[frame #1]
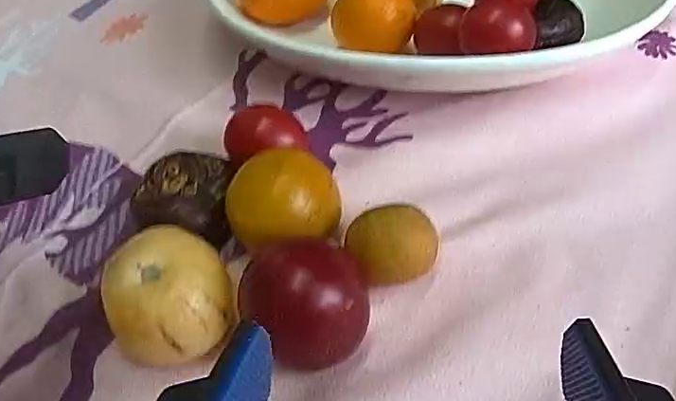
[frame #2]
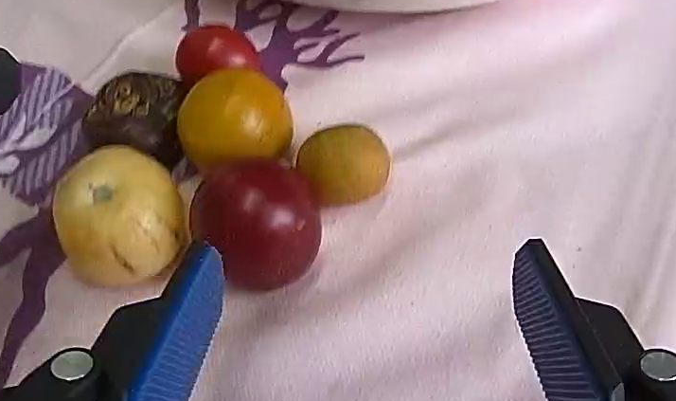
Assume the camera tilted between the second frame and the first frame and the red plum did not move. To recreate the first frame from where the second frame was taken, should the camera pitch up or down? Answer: up
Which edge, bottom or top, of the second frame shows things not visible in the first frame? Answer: bottom
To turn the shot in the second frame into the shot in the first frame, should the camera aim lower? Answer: no
